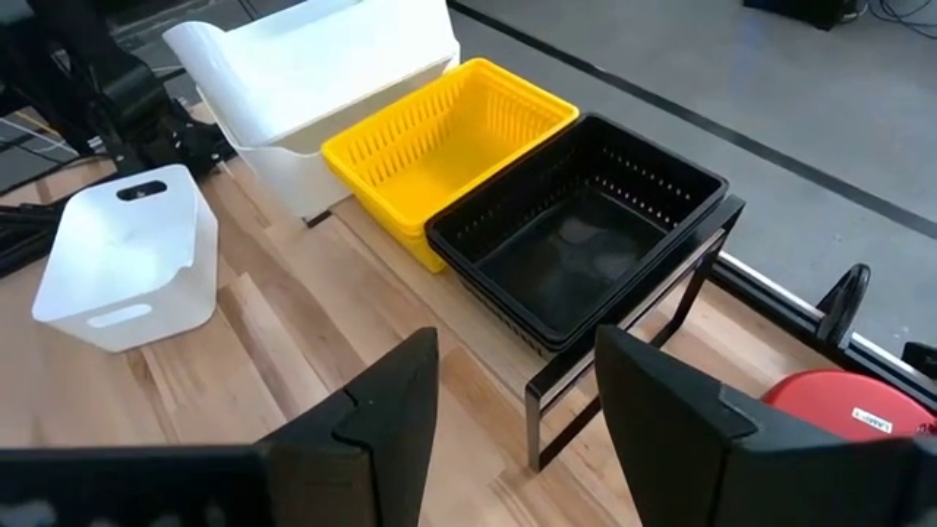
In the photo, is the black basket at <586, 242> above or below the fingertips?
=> In the photo, the black basket at <586, 242> is above the fingertips.
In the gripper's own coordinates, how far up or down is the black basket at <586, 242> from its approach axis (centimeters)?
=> Shift 4 cm down.
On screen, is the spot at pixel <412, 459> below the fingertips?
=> Yes.
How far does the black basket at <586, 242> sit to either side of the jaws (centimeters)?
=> Maybe 6 cm to the right.
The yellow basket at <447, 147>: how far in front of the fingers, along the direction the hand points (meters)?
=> About 0.31 m, forward only.
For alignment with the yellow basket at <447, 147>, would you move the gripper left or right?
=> Looks like left.
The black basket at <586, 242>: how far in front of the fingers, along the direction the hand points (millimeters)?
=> 219 mm or so.
